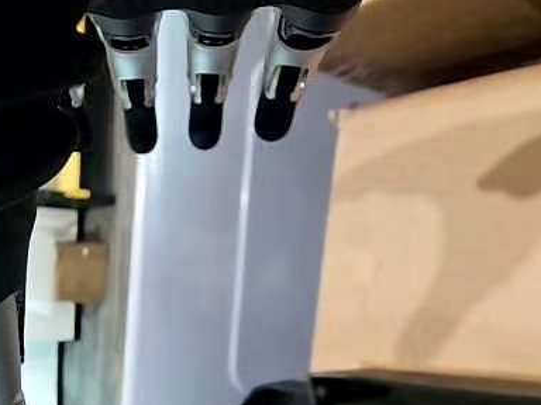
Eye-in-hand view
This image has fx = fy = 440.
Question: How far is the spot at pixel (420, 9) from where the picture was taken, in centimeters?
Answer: about 21 centimeters

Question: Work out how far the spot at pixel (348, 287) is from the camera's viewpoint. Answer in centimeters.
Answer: about 26 centimeters

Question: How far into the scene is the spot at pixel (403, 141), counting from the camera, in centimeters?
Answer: about 24 centimeters

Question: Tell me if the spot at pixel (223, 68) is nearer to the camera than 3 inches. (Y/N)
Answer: N

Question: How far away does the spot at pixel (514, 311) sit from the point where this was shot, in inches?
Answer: about 8 inches

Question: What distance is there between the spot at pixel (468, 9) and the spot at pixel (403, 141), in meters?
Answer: about 0.06 meters

